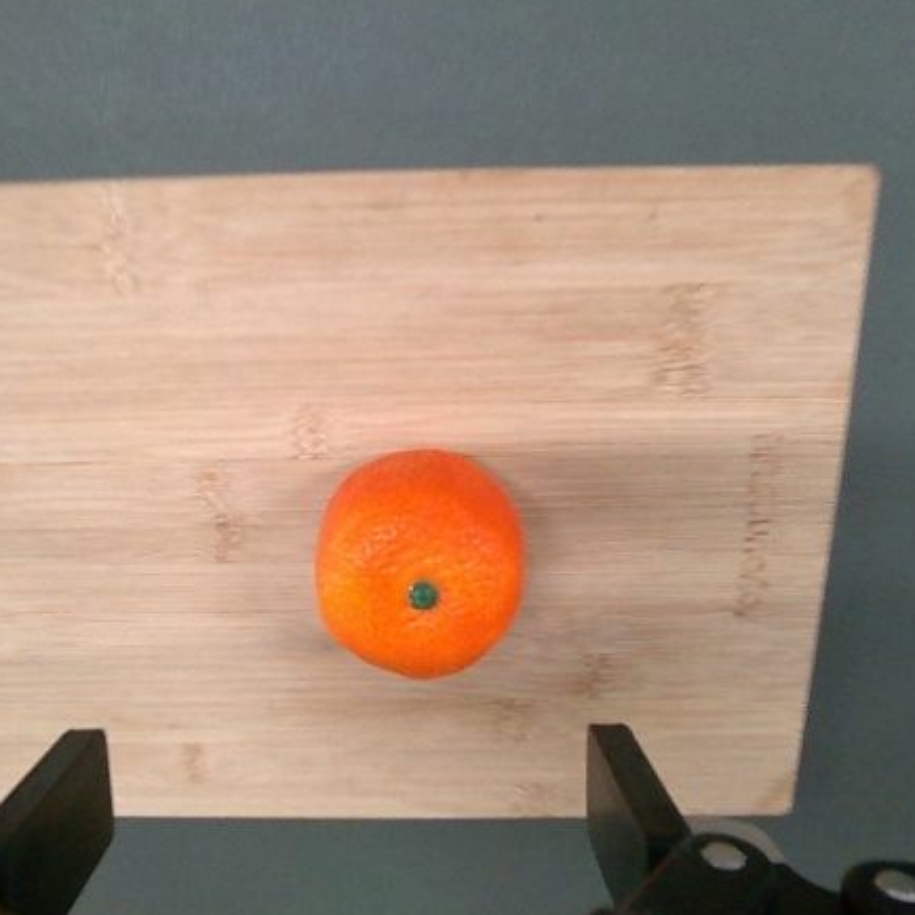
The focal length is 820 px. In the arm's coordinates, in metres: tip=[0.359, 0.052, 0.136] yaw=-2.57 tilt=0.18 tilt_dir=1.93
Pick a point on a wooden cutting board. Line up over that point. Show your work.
Wooden cutting board: at (131, 378)
Where the gripper would land: (376, 619)
Gap right in the image ≈ -0.083 m
Gap up in the image ≈ 0.063 m
Image right, in the arm's axes = (cos(yaw), sin(yaw)) = (cos(-2.57), sin(-2.57)) = (-0.841, -0.541)
Image up, in the arm's axes = (-sin(yaw), cos(yaw)) = (0.541, -0.841)
Move = gap right * image right + gap up * image up = -0.083 * (-0.841, -0.541) + 0.063 * (0.541, -0.841) = (0.104, -0.008) m
Goal = tip + move = (0.359, 0.052) + (0.104, -0.008) = (0.463, 0.044) m
Distance to move = sqrt(0.104^2 + (-0.008)^2) = 0.104 m
Lined up to begin with (within 0.02 m)? 0.104 >= 0.02, so no
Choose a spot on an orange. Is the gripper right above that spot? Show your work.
Orange: at (422, 534)
Where the gripper would land: (376, 619)
Gap right in the image ≈ 0.014 m
Gap up in the image ≈ 0.025 m
Image right, in the arm's axes = (cos(yaw), sin(yaw)) = (cos(-2.57), sin(-2.57)) = (-0.841, -0.541)
Image up, in the arm's axes = (-sin(yaw), cos(yaw)) = (0.541, -0.841)
Move = gap right * image right + gap up * image up = 0.014 * (-0.841, -0.541) + 0.025 * (0.541, -0.841) = (0.002, -0.029) m
Goal = tip + move = (0.359, 0.052) + (0.002, -0.029) = (0.361, 0.023) m
Distance to move = sqrt(0.002^2 + (-0.029)^2) = 0.029 m
Lined up (within 0.02 m)? 0.029 >= 0.02, so no
